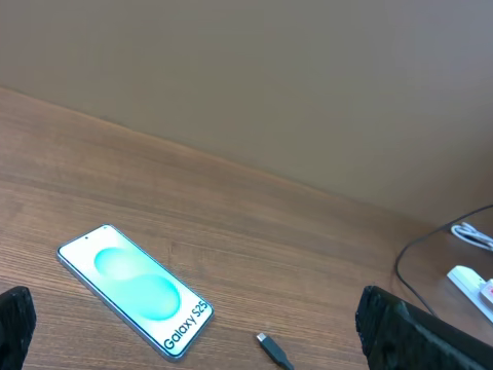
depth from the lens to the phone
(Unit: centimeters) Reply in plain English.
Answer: About 30.2 cm.
